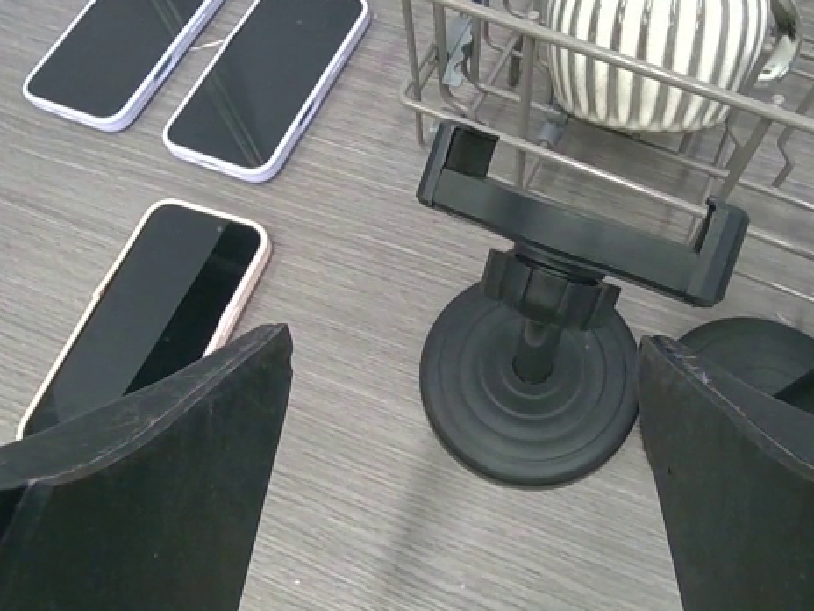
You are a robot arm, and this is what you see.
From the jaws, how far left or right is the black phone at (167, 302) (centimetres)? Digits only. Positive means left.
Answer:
15.8
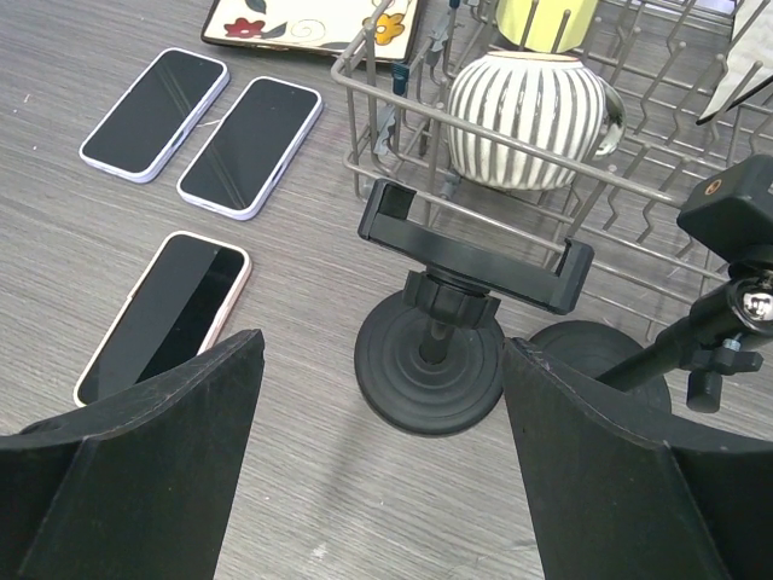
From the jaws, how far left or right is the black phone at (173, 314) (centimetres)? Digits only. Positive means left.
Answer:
15.9
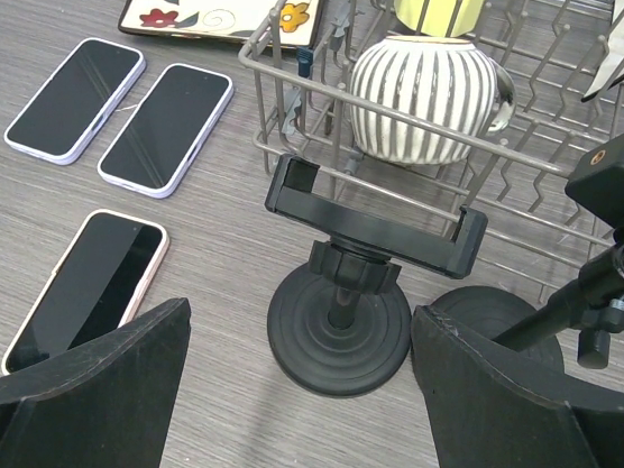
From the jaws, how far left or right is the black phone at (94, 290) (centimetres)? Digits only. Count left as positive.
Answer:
16.6
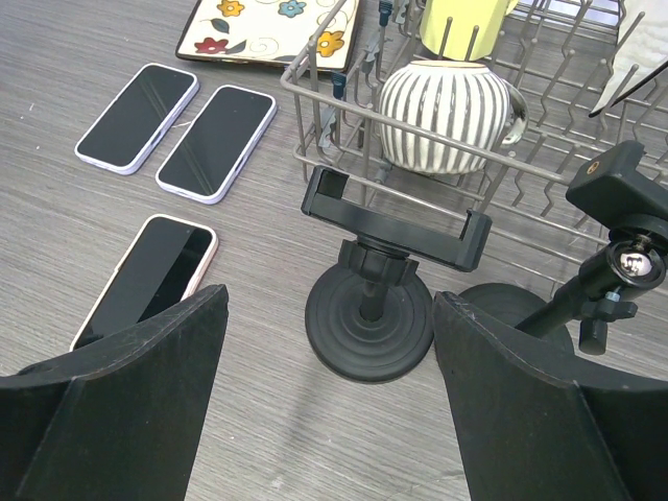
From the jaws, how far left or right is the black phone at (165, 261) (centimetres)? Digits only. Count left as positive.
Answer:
15.3
